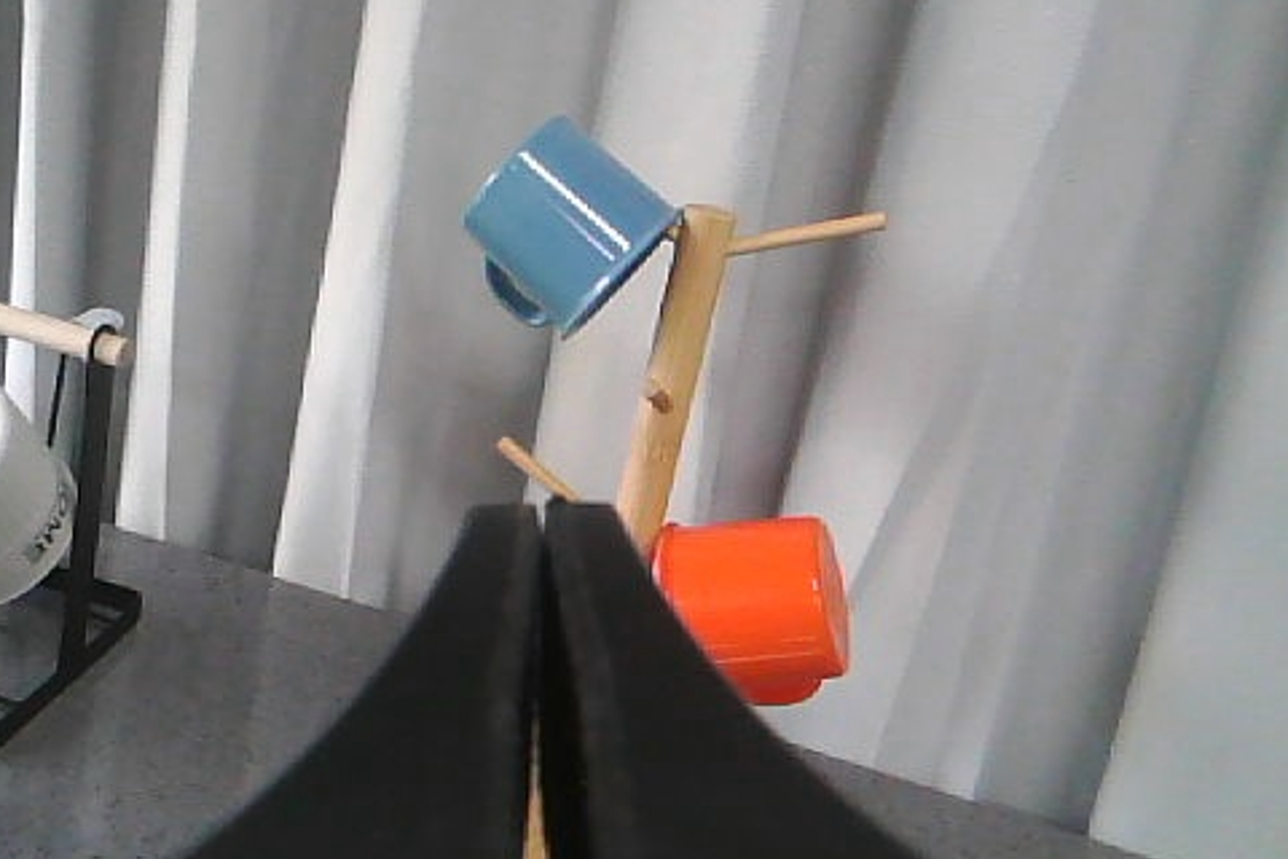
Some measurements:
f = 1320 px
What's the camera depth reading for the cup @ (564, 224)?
Roughly 20.8 in.
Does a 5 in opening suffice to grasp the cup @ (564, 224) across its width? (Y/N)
Y
